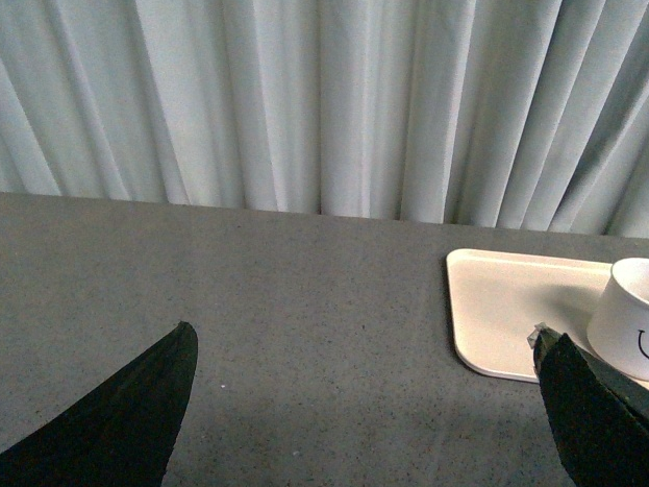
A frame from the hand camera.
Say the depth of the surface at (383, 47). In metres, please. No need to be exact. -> 0.56 m
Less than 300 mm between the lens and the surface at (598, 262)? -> no
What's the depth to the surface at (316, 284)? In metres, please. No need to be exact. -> 0.52 m
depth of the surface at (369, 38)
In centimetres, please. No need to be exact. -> 53 cm
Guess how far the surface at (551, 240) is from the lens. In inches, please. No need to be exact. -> 25 in
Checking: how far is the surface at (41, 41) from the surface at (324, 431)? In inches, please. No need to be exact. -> 26 in
